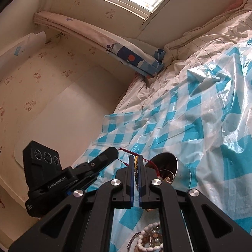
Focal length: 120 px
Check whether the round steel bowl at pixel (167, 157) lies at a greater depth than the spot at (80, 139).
No
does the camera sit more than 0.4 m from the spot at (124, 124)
Yes
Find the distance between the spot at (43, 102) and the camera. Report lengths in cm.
89.4 cm
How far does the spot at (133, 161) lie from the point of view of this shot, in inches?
4.5 in
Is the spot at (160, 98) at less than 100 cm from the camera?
Yes
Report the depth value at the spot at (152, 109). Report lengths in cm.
57.9 cm
